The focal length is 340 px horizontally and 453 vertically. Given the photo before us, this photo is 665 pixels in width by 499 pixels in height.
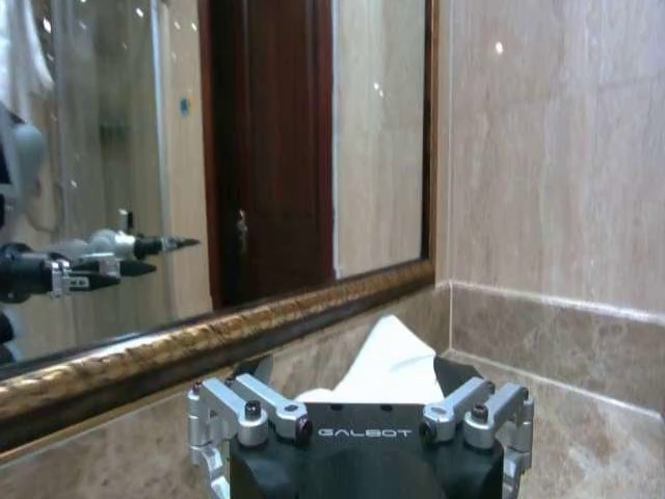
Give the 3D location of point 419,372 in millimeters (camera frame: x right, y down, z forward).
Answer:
(114, 130, 486)

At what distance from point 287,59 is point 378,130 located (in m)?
0.573

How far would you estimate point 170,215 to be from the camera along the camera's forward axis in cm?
165.7

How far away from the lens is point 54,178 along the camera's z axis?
6.305 ft

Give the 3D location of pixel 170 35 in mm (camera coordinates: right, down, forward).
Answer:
(-848, -812, 1689)

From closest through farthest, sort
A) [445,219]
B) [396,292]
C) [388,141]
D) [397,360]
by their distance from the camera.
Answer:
[397,360], [396,292], [445,219], [388,141]

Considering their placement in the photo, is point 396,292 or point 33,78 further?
point 33,78

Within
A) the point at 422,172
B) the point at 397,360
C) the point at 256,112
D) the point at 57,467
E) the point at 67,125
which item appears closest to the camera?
the point at 57,467

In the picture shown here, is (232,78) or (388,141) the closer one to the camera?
(388,141)

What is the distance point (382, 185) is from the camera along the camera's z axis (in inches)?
35.57

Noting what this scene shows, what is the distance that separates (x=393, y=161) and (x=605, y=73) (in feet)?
1.439

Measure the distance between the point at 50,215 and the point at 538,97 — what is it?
2434mm

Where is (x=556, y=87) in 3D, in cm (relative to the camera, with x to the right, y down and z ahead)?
(40.8, -23.2, 63.7)

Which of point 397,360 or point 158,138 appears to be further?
point 158,138

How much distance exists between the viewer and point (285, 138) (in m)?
1.319

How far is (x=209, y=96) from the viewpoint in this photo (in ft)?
4.970

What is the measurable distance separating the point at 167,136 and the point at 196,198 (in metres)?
0.253

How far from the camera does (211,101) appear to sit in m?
1.523

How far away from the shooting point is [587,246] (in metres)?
0.613

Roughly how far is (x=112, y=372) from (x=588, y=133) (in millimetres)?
753

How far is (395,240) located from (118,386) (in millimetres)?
683

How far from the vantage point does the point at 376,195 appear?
0.916m

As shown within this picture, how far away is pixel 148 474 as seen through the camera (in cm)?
32.2
